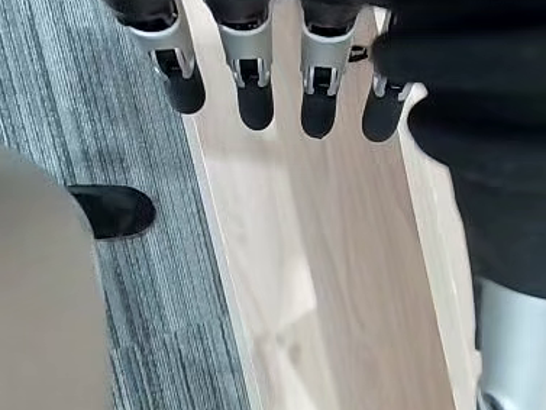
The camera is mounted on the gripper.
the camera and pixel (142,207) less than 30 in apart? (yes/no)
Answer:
yes
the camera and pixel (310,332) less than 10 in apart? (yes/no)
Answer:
no
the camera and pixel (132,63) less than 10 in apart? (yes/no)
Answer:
no
